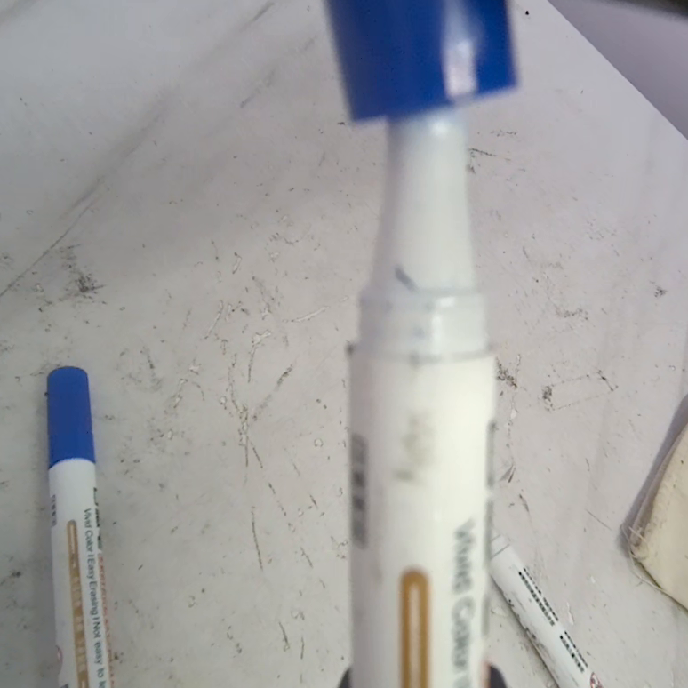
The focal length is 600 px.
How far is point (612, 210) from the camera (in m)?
0.422
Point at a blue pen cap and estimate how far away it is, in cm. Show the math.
Pixel: (70, 387)
Endpoints: (66, 367), (72, 458)
Apparent size = sqrt((72 - 66)^2 + (458 - 367)^2) = 91 px
True size ≈ 3.2 cm
Distance from the camera = focal length * true size / apparent size = 600 * 3.2 / 91 = 21.1 cm
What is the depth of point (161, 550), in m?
0.206
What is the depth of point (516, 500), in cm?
27.0
